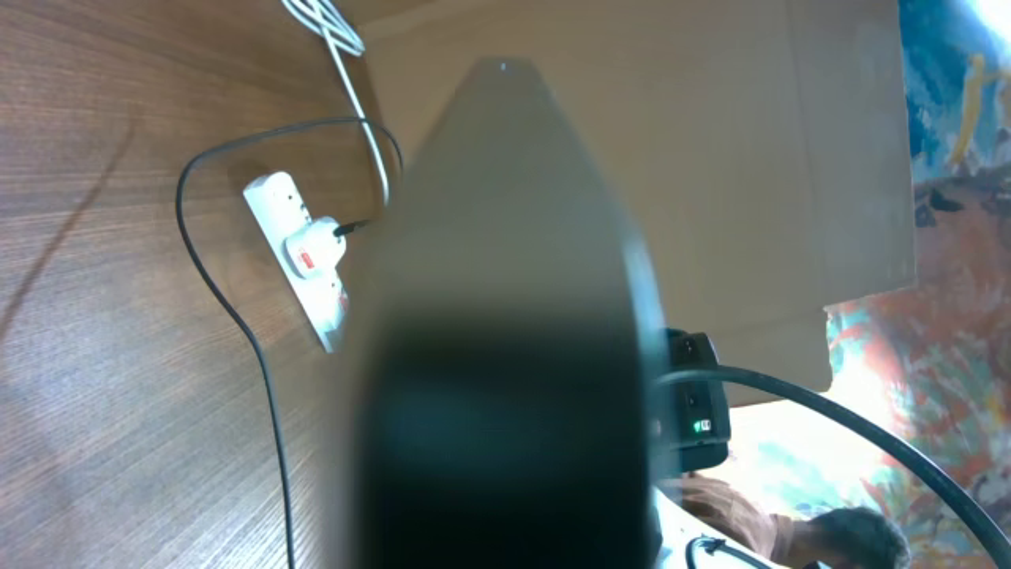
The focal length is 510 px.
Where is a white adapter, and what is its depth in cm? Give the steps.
Location: (307, 247)
Opposite edges: (282, 271), (344, 239)
Apparent size = √((344 - 282)² + (271 - 239)²) = 70 px
Actual size ≈ 7.0 cm
Depth = focal length · actual size / apparent size = 510 · 7.0 / 70 = 51.0 cm
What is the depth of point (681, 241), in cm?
81.2
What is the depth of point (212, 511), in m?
0.386
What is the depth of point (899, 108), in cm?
72.5
